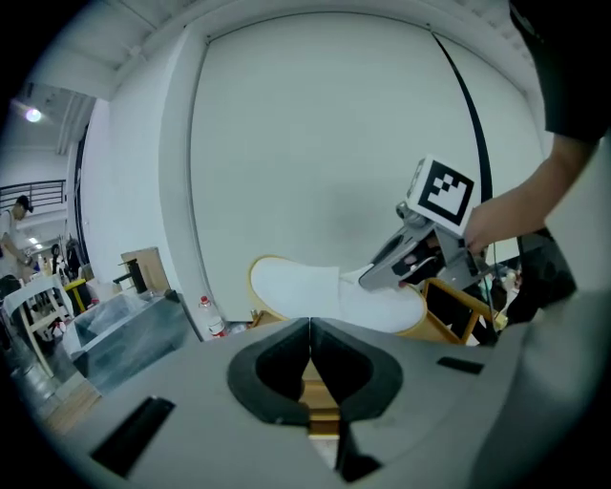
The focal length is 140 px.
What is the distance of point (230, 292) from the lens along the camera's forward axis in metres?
0.708

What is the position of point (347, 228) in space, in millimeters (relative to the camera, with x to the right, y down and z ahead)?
(183, -68, 621)

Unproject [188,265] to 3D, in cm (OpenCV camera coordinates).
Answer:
(-58.2, 10.4, 59.7)

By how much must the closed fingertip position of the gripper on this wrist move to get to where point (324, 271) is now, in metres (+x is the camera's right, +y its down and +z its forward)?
(0.021, -0.010, 0.114)

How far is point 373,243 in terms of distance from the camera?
62.9cm

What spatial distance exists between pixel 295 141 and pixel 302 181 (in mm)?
186

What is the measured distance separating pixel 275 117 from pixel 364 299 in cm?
77.1

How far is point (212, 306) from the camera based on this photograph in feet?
2.169

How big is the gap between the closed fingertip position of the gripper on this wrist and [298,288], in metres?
0.101

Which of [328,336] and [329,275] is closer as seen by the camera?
[328,336]

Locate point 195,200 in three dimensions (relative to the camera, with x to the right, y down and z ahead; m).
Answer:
(-0.570, -0.228, 0.620)

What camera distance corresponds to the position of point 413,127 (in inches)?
19.08

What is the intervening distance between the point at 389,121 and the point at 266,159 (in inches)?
23.71

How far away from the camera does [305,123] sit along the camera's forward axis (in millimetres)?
528

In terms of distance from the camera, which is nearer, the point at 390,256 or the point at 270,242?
the point at 390,256

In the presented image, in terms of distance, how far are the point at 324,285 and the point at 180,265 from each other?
27.94 inches

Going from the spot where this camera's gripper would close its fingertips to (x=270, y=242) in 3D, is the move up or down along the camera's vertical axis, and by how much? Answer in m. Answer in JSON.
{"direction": "up", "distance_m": 0.063}

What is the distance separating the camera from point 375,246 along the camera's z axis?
63.2 centimetres

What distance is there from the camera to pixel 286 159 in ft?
1.868

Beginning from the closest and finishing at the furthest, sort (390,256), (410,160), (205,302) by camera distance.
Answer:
(390,256) < (410,160) < (205,302)

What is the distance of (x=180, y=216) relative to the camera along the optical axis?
569 millimetres

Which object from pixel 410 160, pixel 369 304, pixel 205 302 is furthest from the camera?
pixel 205 302

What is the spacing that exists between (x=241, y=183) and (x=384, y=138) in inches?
26.97

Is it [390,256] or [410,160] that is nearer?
[390,256]

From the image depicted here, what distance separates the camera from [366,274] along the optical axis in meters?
0.192

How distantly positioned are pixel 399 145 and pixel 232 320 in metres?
1.275

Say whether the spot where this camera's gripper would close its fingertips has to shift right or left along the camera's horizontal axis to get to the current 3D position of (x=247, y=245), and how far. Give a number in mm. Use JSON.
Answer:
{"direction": "left", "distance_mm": 283}
